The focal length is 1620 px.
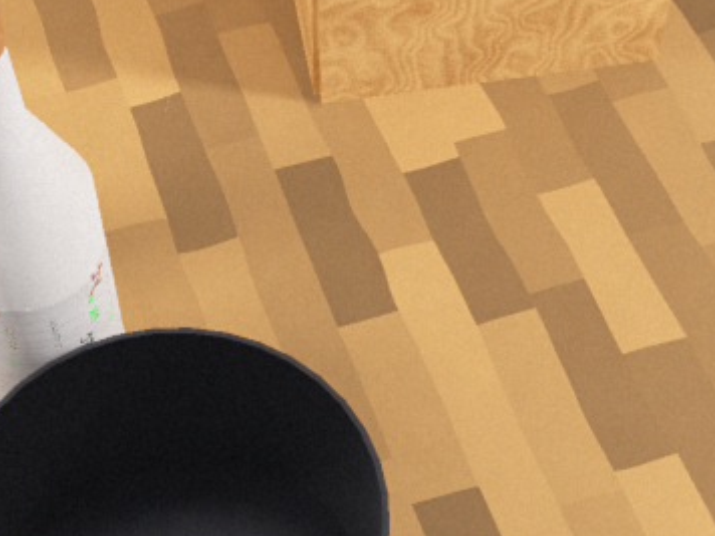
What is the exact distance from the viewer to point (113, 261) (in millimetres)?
934

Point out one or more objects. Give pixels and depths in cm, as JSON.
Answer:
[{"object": "bottle", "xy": [11, 207], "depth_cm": 69.0}]

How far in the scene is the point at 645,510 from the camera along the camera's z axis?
84.4 centimetres

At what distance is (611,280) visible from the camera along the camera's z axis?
3.049 ft

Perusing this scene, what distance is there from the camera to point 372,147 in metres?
0.985

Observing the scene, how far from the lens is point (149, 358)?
2.572 feet

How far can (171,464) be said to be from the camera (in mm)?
853
